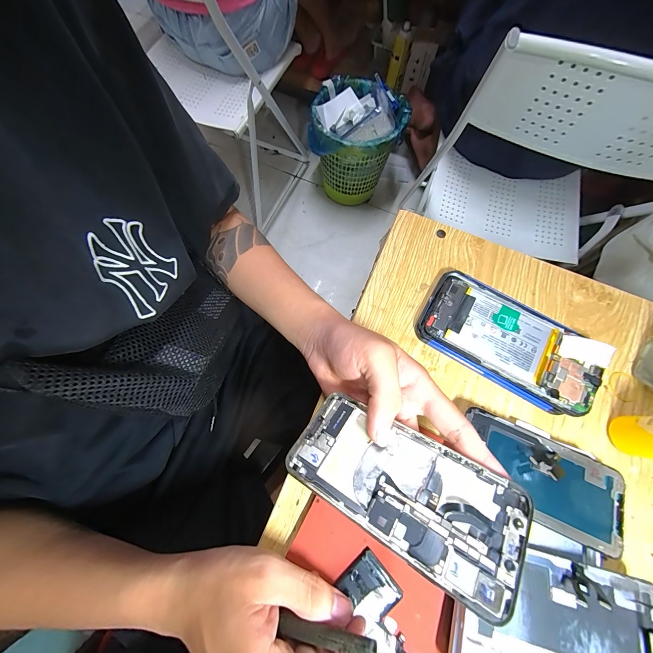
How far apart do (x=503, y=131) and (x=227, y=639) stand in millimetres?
639

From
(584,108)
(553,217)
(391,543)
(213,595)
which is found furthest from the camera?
(553,217)

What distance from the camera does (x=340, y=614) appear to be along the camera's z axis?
0.195 metres

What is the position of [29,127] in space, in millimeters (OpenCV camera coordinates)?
(-167, -112, 162)

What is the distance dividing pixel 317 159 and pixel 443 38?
62.1 centimetres

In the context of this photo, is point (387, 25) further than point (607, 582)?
Yes

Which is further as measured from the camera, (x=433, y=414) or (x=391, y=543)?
(x=433, y=414)

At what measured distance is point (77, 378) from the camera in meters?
0.189

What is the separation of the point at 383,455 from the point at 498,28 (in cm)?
84.2

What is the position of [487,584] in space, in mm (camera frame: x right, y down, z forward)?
(81, 131, 146)

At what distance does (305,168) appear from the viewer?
1.308 m

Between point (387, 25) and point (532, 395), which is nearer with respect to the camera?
point (532, 395)

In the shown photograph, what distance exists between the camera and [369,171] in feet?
3.434

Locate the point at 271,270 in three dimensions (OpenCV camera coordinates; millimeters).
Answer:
(-59, -60, 309)

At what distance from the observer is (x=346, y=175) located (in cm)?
107.2

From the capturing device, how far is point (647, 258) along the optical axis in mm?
493

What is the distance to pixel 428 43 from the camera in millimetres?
1077

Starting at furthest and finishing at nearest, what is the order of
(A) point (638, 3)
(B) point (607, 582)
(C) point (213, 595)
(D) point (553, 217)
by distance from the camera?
(D) point (553, 217)
(A) point (638, 3)
(B) point (607, 582)
(C) point (213, 595)

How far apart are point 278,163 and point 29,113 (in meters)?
1.314

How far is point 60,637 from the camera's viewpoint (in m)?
0.556

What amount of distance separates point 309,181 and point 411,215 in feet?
3.590

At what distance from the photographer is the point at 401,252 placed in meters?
0.329

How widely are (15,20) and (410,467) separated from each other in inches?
12.94
